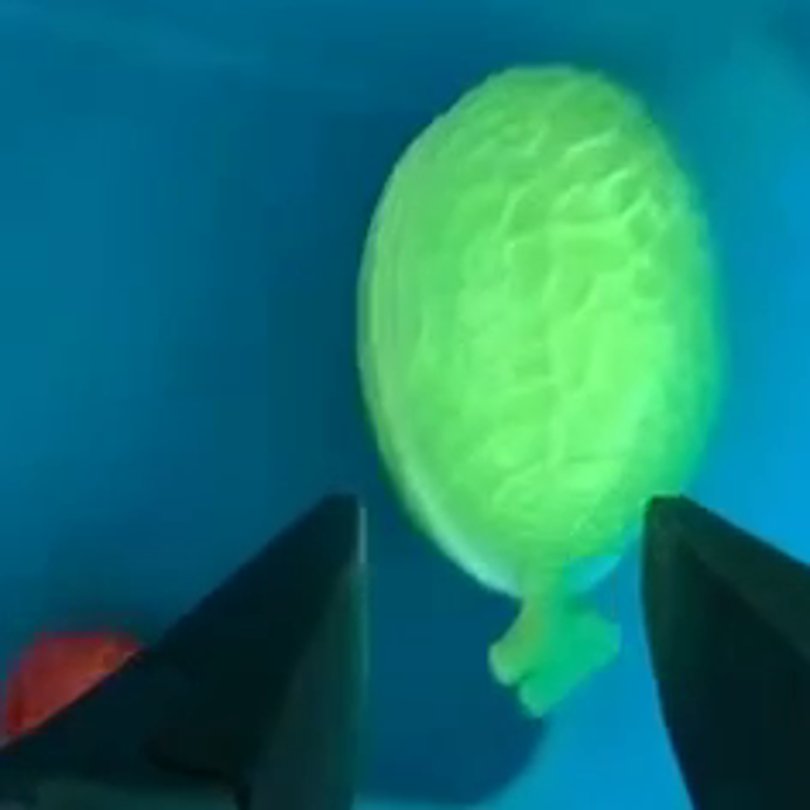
Q1. Before the grasp: does the green leafy toy vegetable @ <544, 358> fit within a 2.6 cm grip aperture?
A. Yes B. No
A1. B

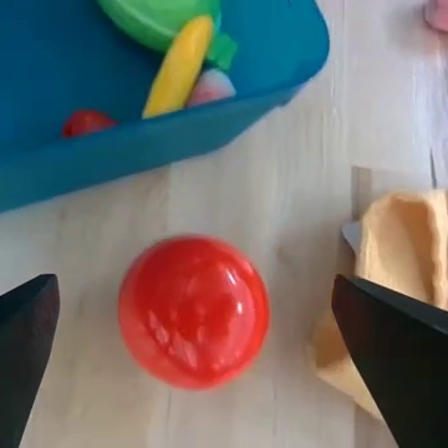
Q2. Before the grasp: does the red ball-shaped fruit @ <193, 312> fit within a 4 cm grip aperture?
A. No B. Yes
A2. A

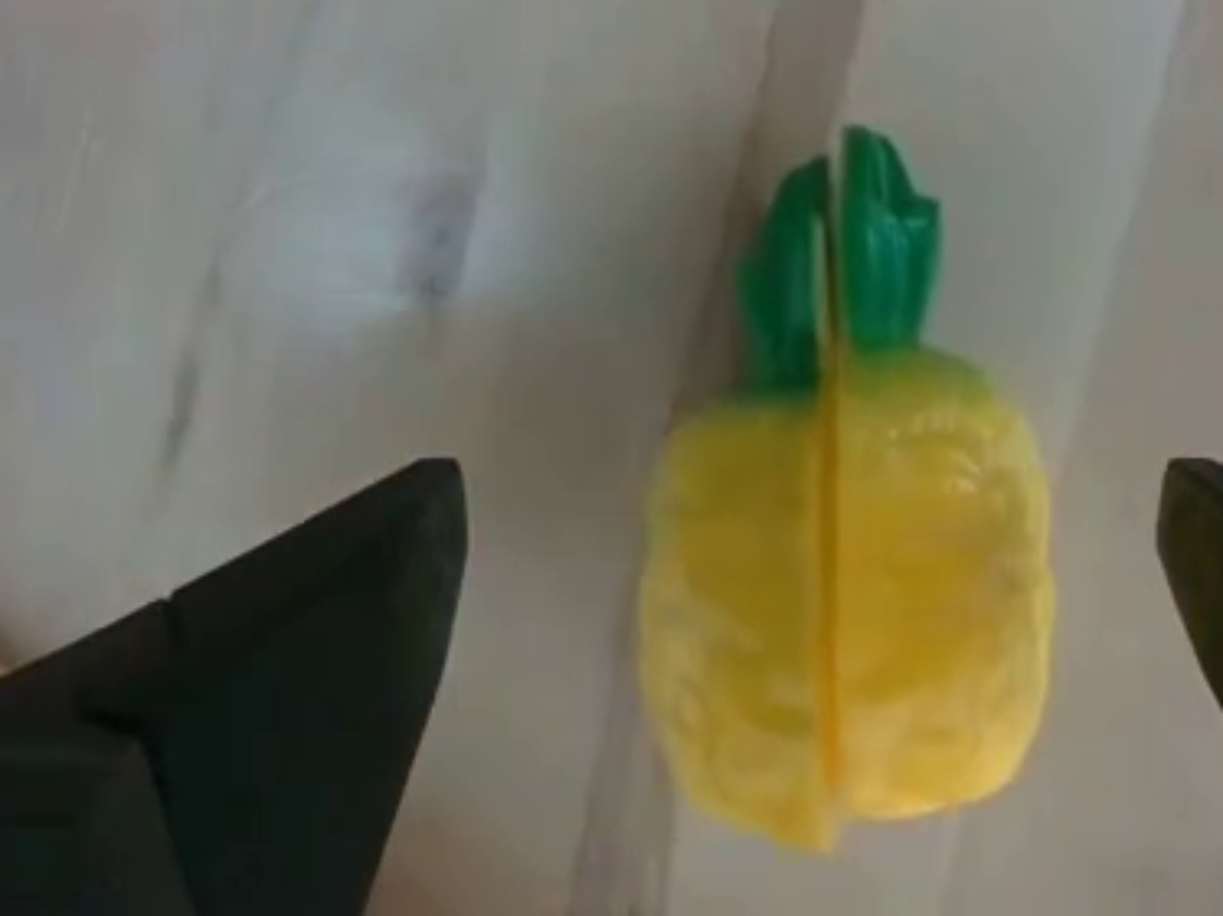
Q3. Before the grasp: does the yellow toy pineapple @ <848, 574> fit within a 3 cm grip aperture?
A. No B. Yes
A3. A

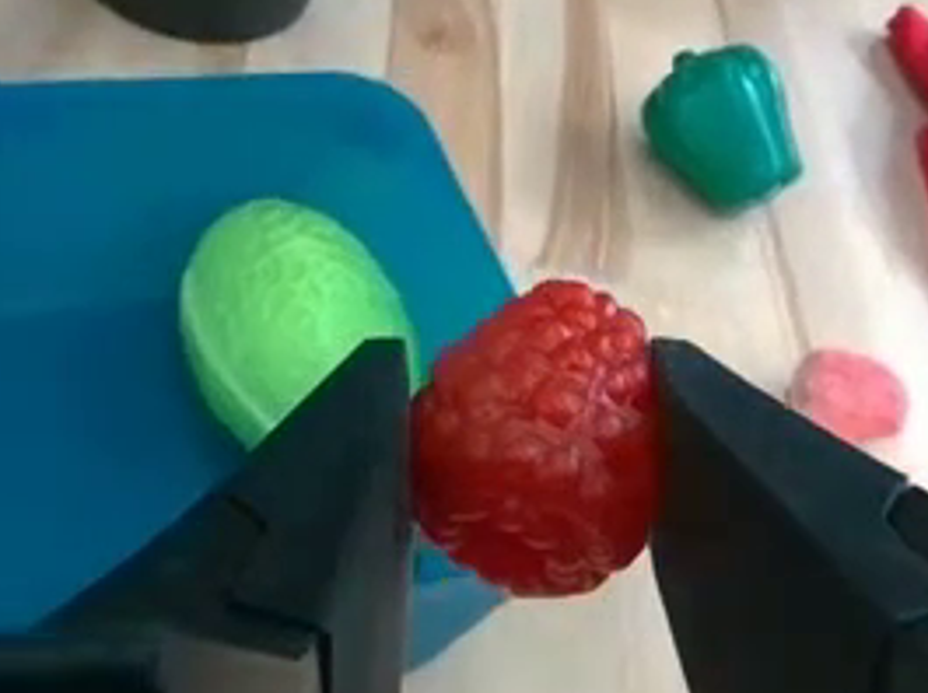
Q4. Before the grasp: does the green pepper @ <719, 127> fit within a 2.3 cm grip aperture?
A. Yes B. No
A4. B

